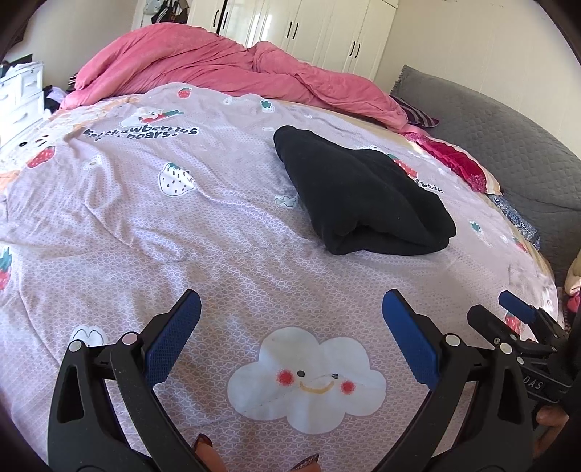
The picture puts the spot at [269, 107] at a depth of 601mm.
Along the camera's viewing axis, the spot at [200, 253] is 170mm out.
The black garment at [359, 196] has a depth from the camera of 197mm.
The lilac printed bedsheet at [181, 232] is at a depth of 183mm.
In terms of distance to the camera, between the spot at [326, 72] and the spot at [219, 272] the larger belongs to the spot at [326, 72].
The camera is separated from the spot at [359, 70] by 2192mm.
